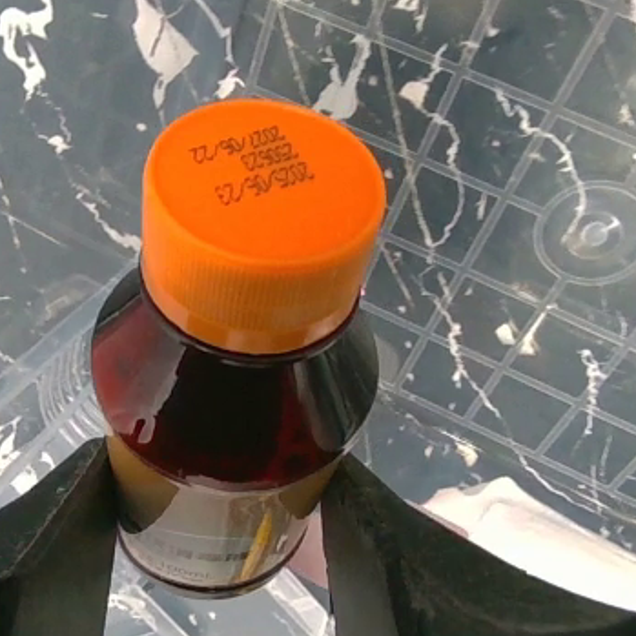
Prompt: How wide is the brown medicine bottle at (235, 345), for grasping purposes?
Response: 1.6 inches

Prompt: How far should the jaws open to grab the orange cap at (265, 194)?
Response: 1.0 inches

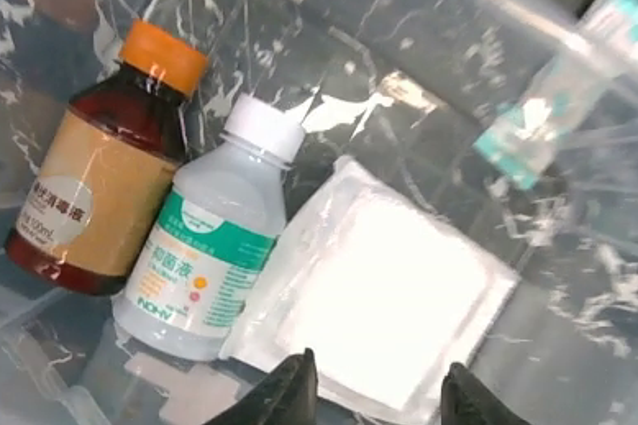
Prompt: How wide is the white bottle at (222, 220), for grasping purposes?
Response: 1.7 inches

